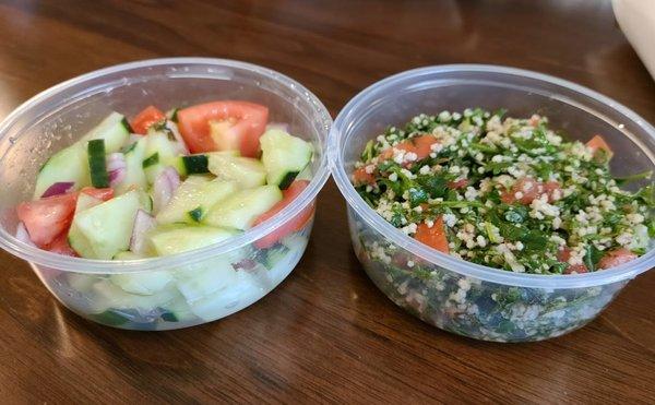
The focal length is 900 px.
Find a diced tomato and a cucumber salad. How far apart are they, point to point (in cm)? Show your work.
Diced tomato: pixel (226, 127), depth ≈ 33.1 cm
Cucumber salad: pixel (171, 210), depth ≈ 29.6 cm
Offset in the image plane ≈ 3.3 cm
Depth offset = 33.1 - 29.6 = 3.5 cm
Straight-line distance = √(offset in the image plane² + depth offset²) = √(3.3² + 3.5²) = 4.8 cm
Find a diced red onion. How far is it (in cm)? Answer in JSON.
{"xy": [165, 188], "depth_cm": 31.0}
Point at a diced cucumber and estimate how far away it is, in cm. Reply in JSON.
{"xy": [79, 155], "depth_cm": 32.0}
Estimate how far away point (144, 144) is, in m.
0.323
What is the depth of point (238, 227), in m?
0.288
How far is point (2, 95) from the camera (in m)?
0.398
